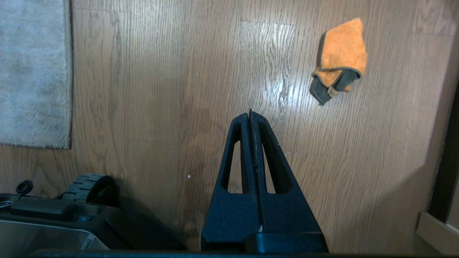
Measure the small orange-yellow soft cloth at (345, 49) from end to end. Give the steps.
True size ≈ 17.3 cm
Endpoints: (331, 97), (354, 19)
Size in pixels = √((354 − 331)² + (97 − 19)²) = 81 px
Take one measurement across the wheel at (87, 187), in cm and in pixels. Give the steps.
True size ≈ 10.8 cm
Endpoints: (69, 185), (117, 191)
Size in pixels = √((117 − 69)² + (191 − 185)²) = 48 px
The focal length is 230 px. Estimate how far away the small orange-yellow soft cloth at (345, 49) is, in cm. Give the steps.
Distance from the camera = focal length × true size ÷ size in pixels = 230 × 17.3 ÷ 81 = 49.1 cm
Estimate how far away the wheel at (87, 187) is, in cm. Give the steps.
Distance from the camera = focal length × true size ÷ size in pixels = 230 × 10.8 ÷ 48 = 51.8 cm
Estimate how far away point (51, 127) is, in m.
0.56
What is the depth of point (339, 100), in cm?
53.1
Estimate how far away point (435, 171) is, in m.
0.55
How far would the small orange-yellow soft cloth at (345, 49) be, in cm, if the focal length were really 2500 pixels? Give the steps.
Distance from the camera = focal length × true size ÷ size in pixels = 2500 × 17.3 ÷ 81 = 534.0 cm
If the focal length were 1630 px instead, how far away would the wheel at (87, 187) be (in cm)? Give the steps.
Distance from the camera = focal length × true size ÷ size in pixels = 1630 × 10.8 ÷ 48 = 366.8 cm
